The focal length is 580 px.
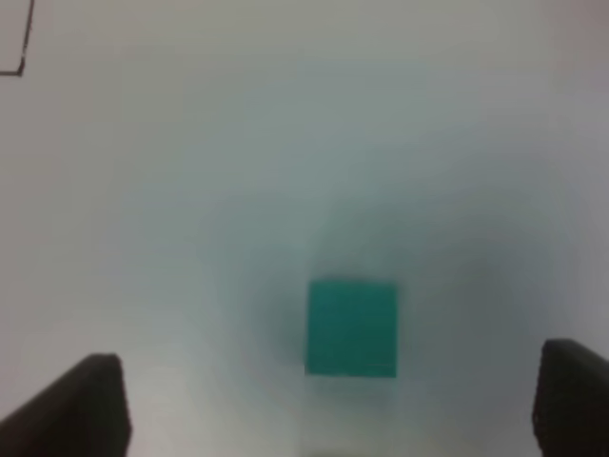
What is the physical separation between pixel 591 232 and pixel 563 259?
2.1 centimetres

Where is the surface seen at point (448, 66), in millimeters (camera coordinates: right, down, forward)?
(79, -90, 323)

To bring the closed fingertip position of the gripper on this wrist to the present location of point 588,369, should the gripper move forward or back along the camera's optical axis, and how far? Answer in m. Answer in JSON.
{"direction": "back", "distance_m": 0.020}

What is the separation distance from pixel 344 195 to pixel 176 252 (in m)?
0.092

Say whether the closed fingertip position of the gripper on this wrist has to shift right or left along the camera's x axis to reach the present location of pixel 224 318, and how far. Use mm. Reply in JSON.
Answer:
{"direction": "left", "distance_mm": 44}

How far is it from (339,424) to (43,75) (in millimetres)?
237

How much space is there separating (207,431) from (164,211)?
0.364 feet

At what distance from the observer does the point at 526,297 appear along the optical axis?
0.300 metres

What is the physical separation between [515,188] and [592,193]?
41mm

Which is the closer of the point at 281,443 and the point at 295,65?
the point at 281,443

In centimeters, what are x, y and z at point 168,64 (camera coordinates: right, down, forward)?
(-7.4, -8.9, 31.6)

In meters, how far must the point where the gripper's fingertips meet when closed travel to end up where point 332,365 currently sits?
0.134

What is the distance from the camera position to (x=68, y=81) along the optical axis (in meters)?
0.311

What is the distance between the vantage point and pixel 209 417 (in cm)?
28.1

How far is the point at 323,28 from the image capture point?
0.324 m

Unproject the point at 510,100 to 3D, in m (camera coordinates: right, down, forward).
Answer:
(0.112, -0.071, 0.321)

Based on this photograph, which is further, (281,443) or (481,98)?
(481,98)

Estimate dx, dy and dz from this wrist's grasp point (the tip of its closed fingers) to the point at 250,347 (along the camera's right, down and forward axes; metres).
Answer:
(-0.030, 0.029, 0.168)

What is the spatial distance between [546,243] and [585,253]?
0.021m

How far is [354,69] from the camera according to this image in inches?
12.60

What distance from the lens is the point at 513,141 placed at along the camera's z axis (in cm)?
31.6

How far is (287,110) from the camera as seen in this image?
314 millimetres

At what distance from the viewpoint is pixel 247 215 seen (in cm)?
30.1

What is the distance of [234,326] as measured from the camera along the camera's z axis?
0.290 m
